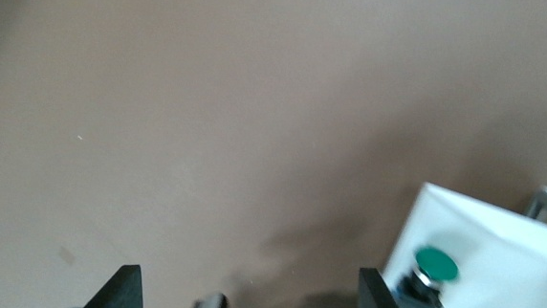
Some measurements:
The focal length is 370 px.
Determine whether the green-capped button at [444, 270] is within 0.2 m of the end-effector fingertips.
no
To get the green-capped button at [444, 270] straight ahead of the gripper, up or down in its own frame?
down
